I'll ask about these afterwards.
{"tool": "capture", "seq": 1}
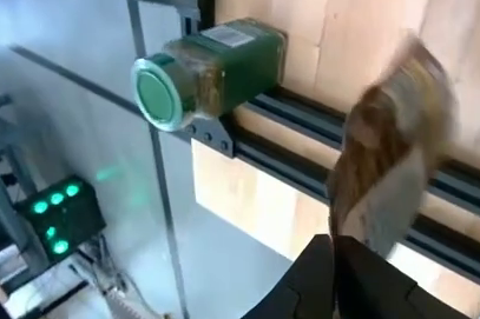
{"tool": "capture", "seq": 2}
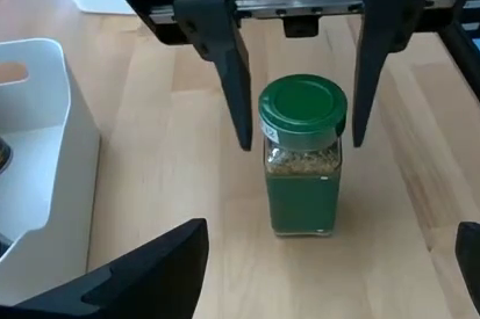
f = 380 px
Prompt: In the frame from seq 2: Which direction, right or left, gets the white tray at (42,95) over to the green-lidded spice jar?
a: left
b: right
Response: b

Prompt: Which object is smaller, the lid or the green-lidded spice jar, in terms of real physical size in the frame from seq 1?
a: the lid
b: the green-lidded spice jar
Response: a

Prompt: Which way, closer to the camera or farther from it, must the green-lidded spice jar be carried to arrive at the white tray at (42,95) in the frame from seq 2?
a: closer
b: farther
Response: b

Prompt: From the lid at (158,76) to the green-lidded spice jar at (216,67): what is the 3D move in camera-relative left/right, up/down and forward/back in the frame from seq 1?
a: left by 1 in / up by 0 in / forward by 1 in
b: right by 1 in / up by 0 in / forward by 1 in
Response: b

